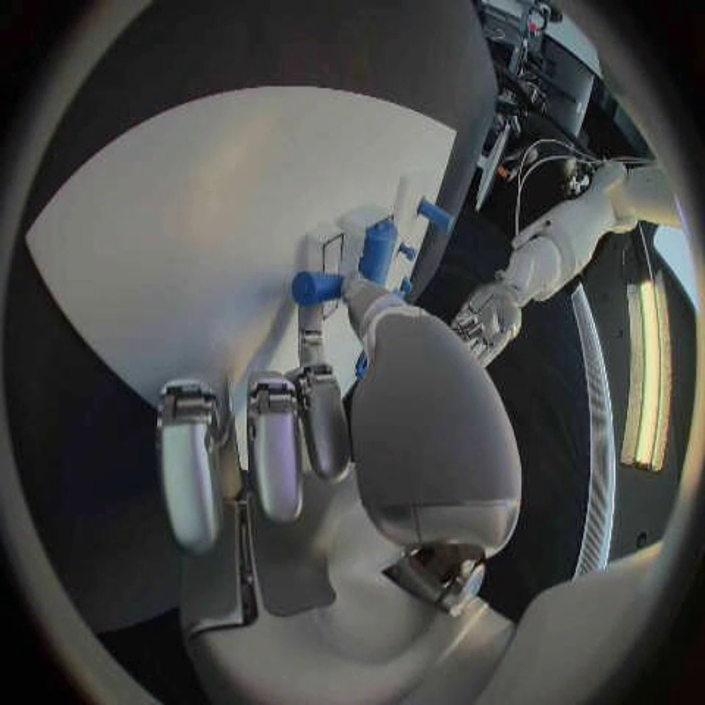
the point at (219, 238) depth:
71 millimetres
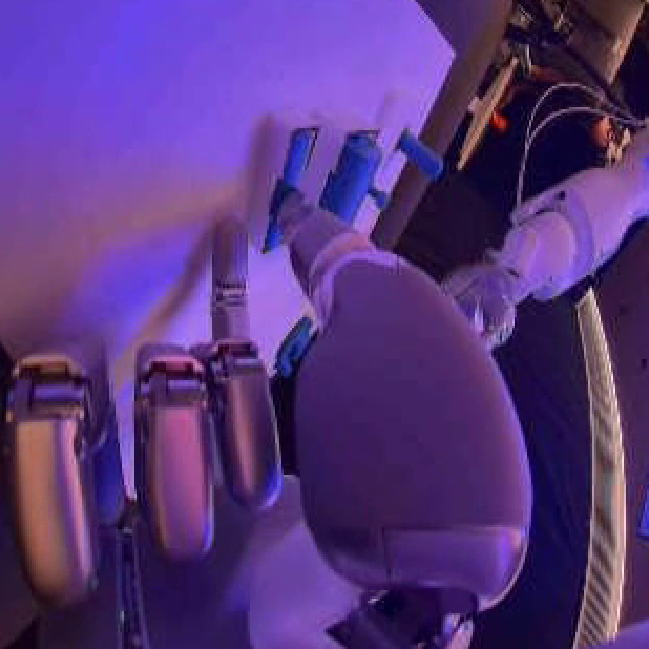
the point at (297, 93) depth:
110 millimetres
